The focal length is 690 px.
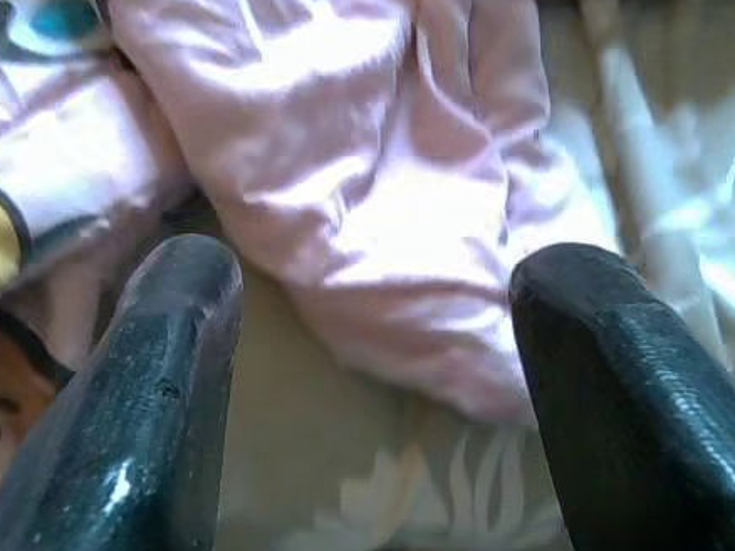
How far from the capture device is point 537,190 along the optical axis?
1.012 feet

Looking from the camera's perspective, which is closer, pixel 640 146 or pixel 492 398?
pixel 492 398

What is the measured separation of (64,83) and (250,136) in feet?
0.261

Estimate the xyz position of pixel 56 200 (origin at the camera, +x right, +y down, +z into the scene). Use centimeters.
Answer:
(-11.3, -2.7, 24.0)

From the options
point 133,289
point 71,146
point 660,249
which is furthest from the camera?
point 660,249

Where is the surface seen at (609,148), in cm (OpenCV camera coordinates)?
(12.0, -6.3, 34.1)

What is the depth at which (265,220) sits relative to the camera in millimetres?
260

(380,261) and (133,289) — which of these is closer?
(133,289)

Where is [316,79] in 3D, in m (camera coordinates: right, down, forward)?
(-0.020, -0.077, 0.265)

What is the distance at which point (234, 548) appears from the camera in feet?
1.045

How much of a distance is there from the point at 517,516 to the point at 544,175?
6.18 inches

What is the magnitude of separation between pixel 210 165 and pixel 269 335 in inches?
3.24

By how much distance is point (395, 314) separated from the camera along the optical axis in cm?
26.1

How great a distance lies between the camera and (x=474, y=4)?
30.1cm

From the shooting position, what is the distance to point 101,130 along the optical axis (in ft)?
0.839

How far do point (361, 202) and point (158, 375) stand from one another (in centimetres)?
21.4

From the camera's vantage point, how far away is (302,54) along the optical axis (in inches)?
10.48

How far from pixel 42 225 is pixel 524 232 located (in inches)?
7.56

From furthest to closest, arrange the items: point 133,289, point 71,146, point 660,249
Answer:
point 660,249 → point 71,146 → point 133,289

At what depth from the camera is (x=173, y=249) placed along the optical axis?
0.098m

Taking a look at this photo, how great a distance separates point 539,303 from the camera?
0.094 metres

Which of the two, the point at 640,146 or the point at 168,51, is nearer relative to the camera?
the point at 168,51

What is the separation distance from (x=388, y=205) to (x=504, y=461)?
128mm
